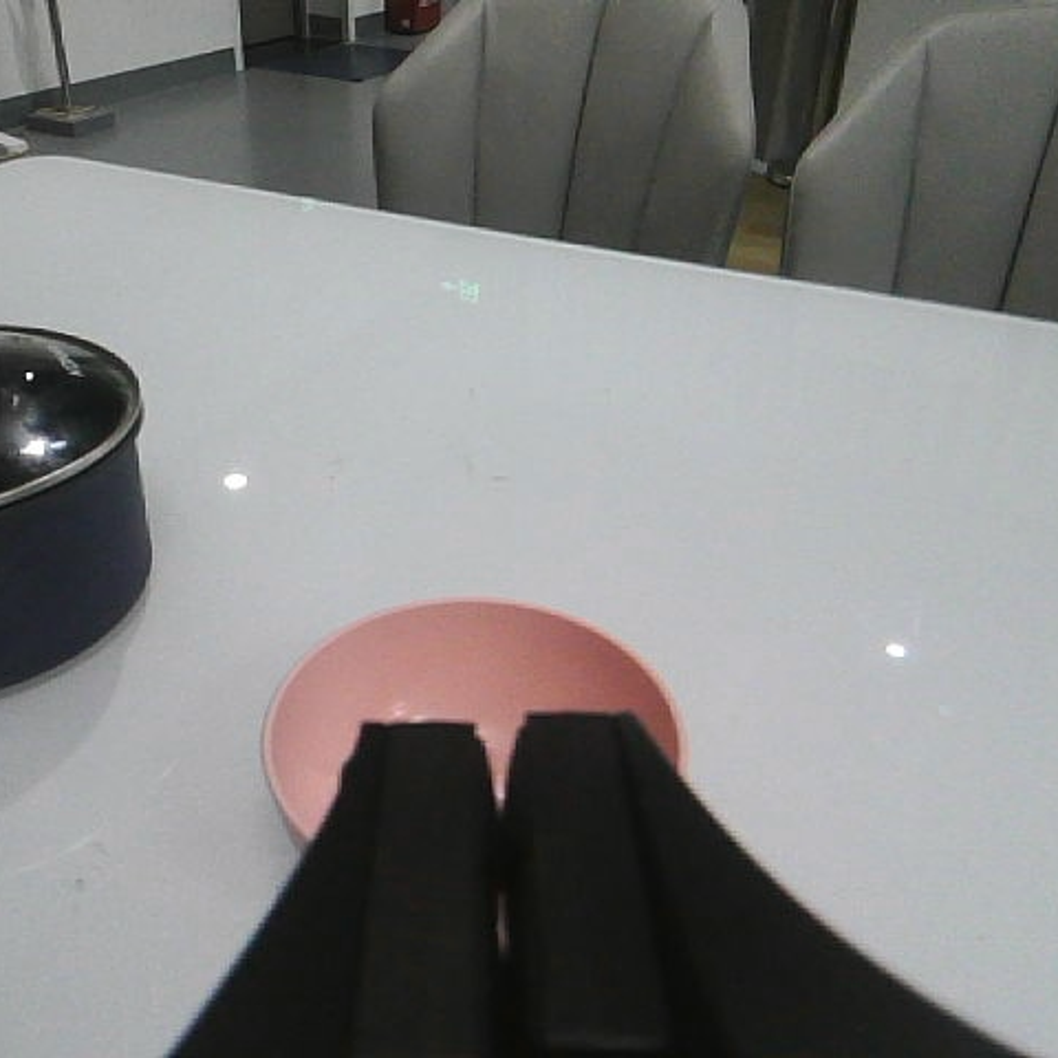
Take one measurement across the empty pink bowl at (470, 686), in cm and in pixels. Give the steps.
Real size ≈ 13.6 cm
Opposite edges: (263, 742), (646, 667)
Apparent size = sqrt((646 - 263)^2 + (742 - 667)^2) = 390 px
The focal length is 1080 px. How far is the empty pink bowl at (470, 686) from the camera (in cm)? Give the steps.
Depth = focal length * real size / apparent size = 1080 * 13.6 / 390 = 37.7 cm
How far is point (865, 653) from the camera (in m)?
0.475
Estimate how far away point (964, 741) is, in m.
0.432
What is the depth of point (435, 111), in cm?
135.9
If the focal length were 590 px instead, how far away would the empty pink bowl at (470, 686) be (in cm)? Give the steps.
Depth = focal length * real size / apparent size = 590 * 13.6 / 390 = 20.6 cm
